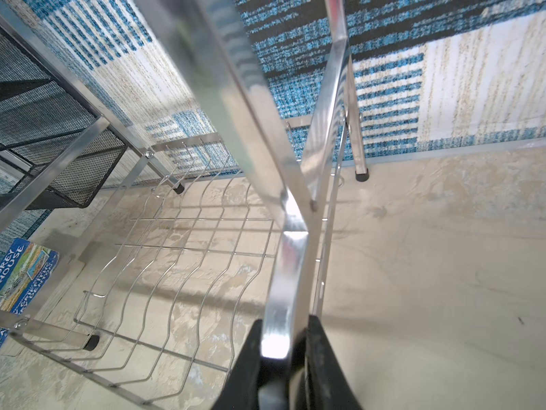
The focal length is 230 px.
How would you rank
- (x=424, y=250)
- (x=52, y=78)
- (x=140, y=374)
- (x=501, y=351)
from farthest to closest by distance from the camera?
1. (x=52, y=78)
2. (x=140, y=374)
3. (x=424, y=250)
4. (x=501, y=351)

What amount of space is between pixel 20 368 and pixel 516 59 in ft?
2.165

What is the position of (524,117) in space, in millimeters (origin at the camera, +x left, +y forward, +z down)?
(-272, 232, -89)

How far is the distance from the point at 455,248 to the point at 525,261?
4.6 cm

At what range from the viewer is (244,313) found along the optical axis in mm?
242

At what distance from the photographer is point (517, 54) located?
19.8 cm

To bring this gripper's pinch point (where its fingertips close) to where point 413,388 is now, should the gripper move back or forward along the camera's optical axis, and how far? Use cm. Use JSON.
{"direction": "forward", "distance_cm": 6.5}

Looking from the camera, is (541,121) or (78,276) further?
(78,276)

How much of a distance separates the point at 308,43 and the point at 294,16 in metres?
0.026

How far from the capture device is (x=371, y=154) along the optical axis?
318 millimetres

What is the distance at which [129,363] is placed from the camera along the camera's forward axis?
0.865 ft

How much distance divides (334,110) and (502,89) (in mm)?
229

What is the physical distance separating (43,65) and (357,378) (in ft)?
1.582

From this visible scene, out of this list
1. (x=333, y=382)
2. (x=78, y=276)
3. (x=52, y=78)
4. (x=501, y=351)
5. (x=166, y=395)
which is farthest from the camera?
(x=78, y=276)

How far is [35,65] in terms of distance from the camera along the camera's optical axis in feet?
1.006

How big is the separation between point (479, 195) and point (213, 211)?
0.323 m

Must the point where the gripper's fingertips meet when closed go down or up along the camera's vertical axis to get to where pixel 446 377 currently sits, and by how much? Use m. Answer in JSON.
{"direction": "down", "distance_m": 0.064}

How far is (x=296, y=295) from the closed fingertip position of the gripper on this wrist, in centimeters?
3.1

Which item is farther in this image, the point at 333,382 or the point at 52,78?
the point at 52,78

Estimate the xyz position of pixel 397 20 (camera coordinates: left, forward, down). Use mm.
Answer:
(-116, 205, -160)

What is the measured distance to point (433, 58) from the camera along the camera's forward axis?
8.60 inches

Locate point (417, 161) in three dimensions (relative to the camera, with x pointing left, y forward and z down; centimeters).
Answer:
(-17.2, 26.2, -4.8)

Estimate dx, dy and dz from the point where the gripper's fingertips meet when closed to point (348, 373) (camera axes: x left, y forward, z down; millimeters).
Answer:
(-55, 85, 75)

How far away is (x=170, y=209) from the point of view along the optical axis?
15.75 inches

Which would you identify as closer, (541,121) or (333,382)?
(333,382)

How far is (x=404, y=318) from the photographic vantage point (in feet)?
0.604

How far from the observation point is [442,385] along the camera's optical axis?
15.4 cm
